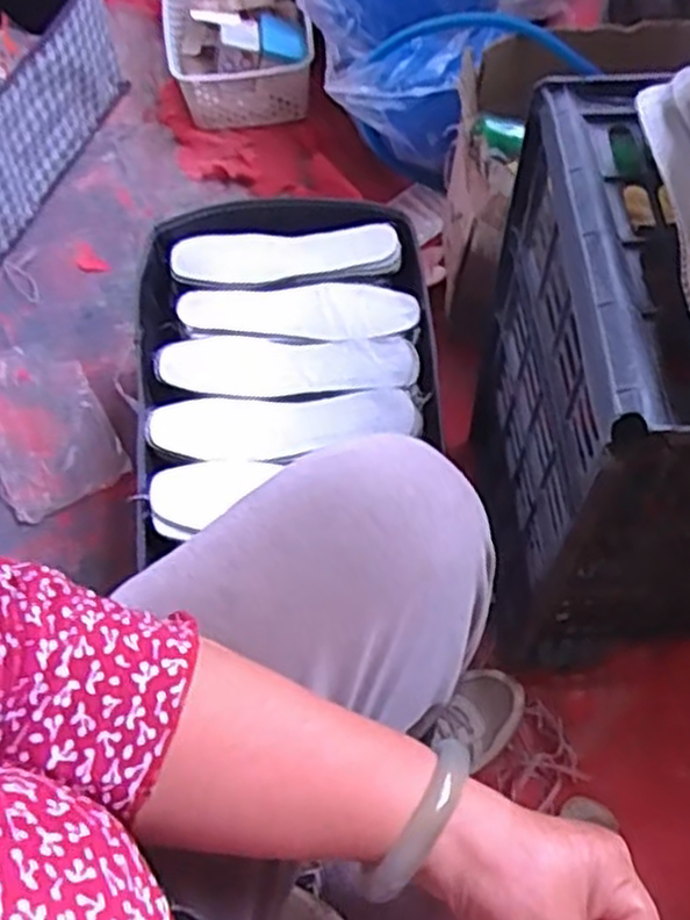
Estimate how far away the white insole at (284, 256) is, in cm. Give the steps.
Edge pixels: (169, 265), (401, 249)
True size ≈ 23.9 cm
Size in pixels = √((401 − 169)² + (265 − 249)²) = 233 px
Focal length ≈ 870 px
Depth = focal length × true size ÷ size in pixels = 870 × 23.9 ÷ 233 = 89.2 cm
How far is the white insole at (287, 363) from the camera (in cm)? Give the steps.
Edge pixels: (154, 367), (420, 370)
True size ≈ 25.2 cm
Size in pixels = √((420 − 154)² + (370 − 367)²) = 266 px
Depth = focal length × true size ÷ size in pixels = 870 × 25.2 ÷ 266 = 82.4 cm
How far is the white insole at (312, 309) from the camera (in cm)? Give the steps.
Edge pixels: (176, 312), (420, 312)
True size ≈ 24.1 cm
Size in pixels = 420 − 176 = 244 px
Depth = focal length × true size ÷ size in pixels = 870 × 24.1 ÷ 244 = 85.9 cm
